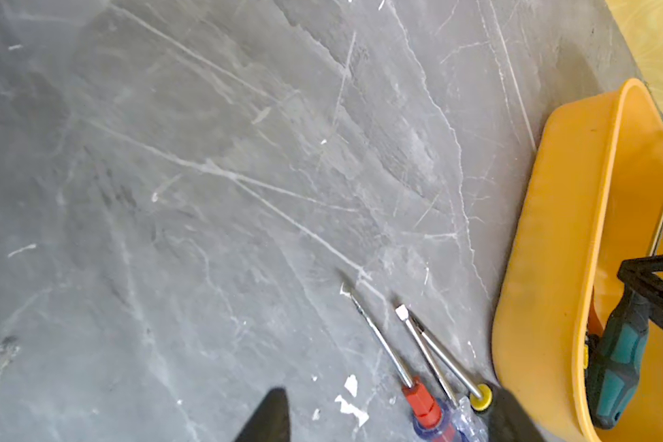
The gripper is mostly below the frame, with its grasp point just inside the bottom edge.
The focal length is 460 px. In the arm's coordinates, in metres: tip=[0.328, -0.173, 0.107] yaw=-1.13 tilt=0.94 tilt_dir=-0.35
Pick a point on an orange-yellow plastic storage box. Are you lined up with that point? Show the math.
Orange-yellow plastic storage box: pixel (540, 298)
Spot straight below the gripper: (187, 332)
Offset right in the image ≈ 0.195 m
Offset up in the image ≈ -0.004 m
Image right, in the arm's axes = (cos(yaw), sin(yaw)) = (cos(-1.13), sin(-1.13)) = (0.427, -0.904)
Image up, in the arm's axes = (-sin(yaw), cos(yaw)) = (0.904, 0.427)
Move = offset right * image right + offset up * image up = 0.195 * (0.427, -0.904) + (-0.004) * (0.904, 0.427) = (0.080, -0.178) m
New position = tip + move = (0.328, -0.173) + (0.080, -0.178) = (0.408, -0.351) m
Length of the move = sqrt(0.080^2 + (-0.178)^2) = 0.195 m
Lined up (within 0.02 m)? 0.195 >= 0.02, so no
